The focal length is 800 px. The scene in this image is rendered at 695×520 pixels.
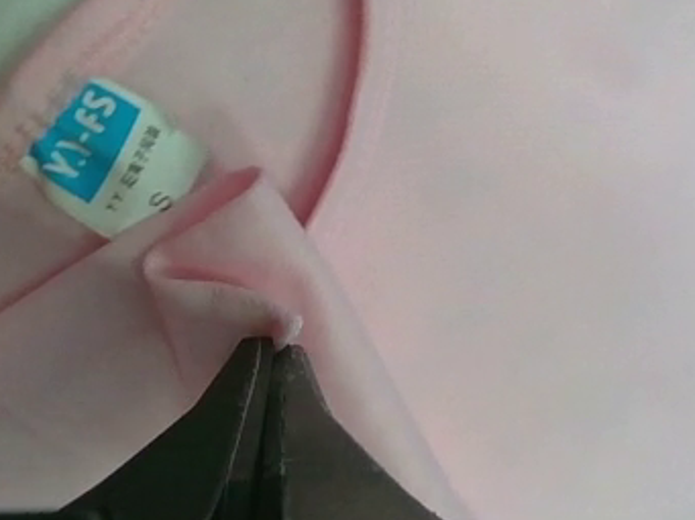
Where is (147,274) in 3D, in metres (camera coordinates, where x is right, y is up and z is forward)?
(-0.038, -0.003, 0.151)

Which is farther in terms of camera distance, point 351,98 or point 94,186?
point 351,98

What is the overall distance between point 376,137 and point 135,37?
0.182ft

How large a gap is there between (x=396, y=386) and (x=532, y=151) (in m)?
0.065

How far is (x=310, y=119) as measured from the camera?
165 mm

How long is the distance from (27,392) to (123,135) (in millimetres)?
56

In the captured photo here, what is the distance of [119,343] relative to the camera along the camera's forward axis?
158 mm

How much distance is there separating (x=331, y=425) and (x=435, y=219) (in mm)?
91

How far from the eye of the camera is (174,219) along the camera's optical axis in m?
0.149

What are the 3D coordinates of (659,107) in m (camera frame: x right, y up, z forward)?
(0.079, 0.039, 0.203)

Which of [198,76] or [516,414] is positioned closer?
[198,76]

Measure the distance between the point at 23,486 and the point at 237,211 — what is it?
7.2cm

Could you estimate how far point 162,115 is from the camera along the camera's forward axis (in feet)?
0.476

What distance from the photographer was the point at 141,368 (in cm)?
16.2

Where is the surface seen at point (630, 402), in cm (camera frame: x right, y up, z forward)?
(8.1, -4.1, 23.1)

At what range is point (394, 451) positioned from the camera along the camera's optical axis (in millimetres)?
194

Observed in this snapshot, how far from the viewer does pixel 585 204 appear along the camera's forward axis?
20.3 centimetres

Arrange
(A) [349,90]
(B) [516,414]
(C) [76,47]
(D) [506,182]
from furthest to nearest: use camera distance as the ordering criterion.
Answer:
(B) [516,414], (D) [506,182], (A) [349,90], (C) [76,47]

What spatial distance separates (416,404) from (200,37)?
0.103m

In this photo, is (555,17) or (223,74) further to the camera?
(555,17)

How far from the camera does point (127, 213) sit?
0.472 feet

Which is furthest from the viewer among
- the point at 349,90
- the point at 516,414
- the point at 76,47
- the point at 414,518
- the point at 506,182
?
the point at 516,414

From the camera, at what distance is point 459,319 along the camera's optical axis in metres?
0.197
